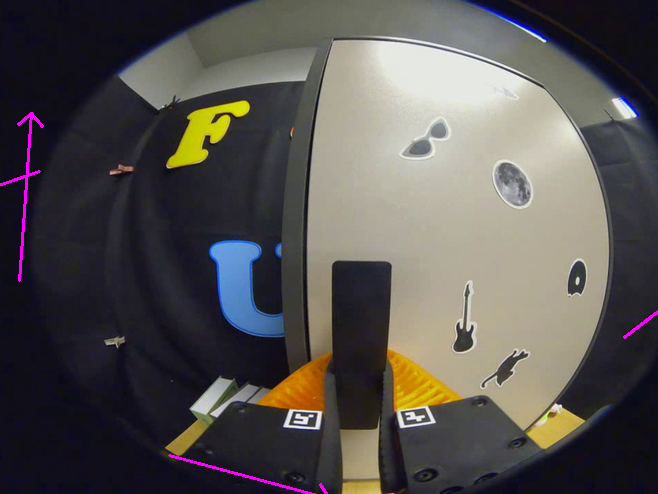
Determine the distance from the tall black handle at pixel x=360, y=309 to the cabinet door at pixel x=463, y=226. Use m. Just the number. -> 0.101
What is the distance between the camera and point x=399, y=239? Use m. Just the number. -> 0.142
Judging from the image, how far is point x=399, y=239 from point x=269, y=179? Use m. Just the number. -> 0.498
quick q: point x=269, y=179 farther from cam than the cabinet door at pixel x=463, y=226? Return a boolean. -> true
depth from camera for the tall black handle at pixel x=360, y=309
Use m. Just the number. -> 0.104
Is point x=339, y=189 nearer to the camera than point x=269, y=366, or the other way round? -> point x=339, y=189
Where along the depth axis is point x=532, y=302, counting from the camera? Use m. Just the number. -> 0.127
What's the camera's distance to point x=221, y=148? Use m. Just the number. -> 0.580
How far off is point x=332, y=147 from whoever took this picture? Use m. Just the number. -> 0.151
